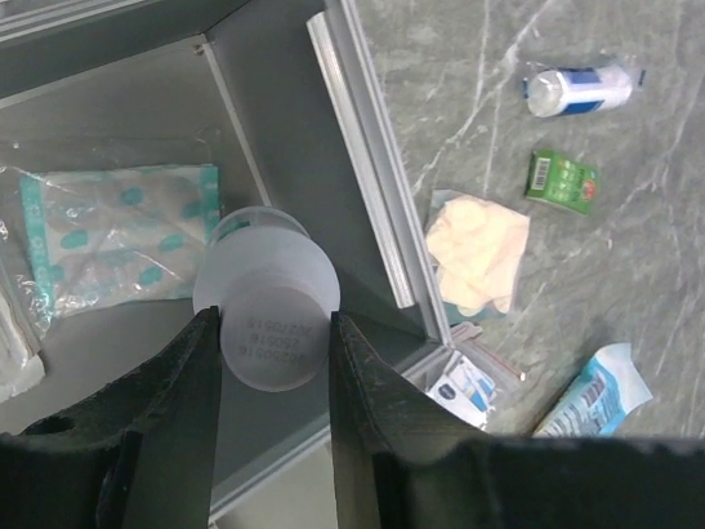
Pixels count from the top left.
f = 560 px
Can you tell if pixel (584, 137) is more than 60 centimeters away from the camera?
Nope.

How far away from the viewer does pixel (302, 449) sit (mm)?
Around 195 millimeters.

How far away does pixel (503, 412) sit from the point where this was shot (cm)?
Around 43.4 centimeters.

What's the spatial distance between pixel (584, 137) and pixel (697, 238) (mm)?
Around 203 millimeters.

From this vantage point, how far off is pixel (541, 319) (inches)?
Around 17.5 inches.

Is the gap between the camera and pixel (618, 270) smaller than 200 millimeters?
Nope.

